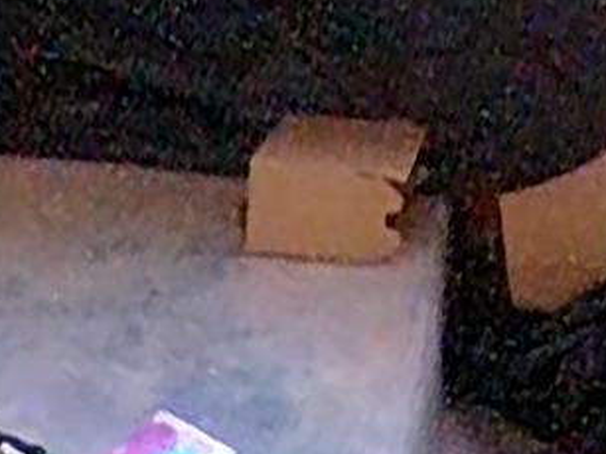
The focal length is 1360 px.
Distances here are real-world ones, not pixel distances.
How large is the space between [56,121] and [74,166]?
0.239 ft

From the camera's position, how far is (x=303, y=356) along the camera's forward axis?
137.6 cm

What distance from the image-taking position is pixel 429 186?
6.100 ft

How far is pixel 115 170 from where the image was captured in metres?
1.930

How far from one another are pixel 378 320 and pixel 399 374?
118mm

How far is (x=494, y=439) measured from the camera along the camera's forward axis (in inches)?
70.11

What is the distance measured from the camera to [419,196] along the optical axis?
6.081 feet

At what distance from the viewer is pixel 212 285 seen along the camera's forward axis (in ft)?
5.050

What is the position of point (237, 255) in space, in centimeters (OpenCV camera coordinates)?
(-8.1, 3.6, 171.1)

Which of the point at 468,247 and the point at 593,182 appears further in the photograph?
the point at 468,247

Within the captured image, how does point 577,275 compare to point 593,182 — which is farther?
point 577,275

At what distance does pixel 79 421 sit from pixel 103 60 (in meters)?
0.626

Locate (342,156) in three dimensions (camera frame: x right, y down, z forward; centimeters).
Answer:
(4.9, -8.7, 169.7)

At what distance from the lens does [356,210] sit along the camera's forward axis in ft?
5.562

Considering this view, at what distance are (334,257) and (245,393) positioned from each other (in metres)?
0.430

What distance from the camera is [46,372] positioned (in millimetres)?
1394

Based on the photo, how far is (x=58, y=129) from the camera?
76.68 inches

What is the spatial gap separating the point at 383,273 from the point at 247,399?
421 mm

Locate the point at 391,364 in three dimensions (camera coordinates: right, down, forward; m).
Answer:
(0.095, 0.148, 1.461)

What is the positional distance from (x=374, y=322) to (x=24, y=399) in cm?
39.8

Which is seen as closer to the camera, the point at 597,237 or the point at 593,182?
the point at 593,182
